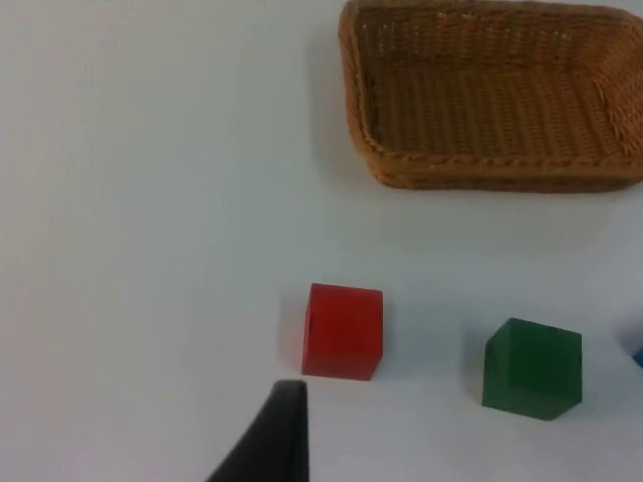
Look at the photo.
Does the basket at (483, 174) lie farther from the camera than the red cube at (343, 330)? Yes
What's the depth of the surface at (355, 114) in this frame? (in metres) 0.479
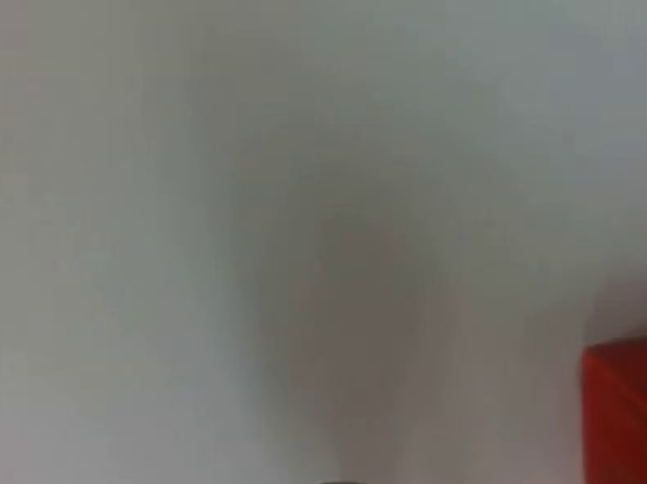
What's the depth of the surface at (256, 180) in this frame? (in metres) 0.132
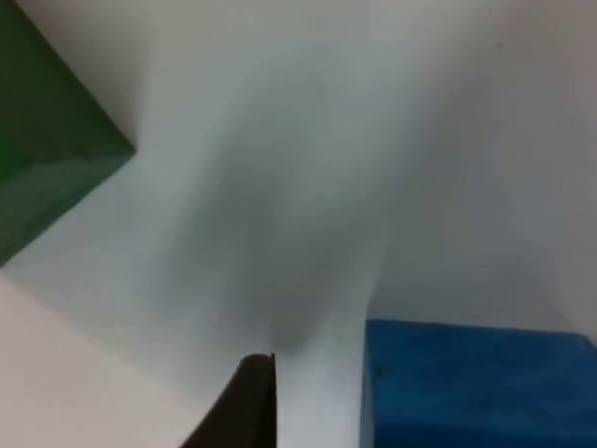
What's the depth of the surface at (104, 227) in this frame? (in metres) 0.140
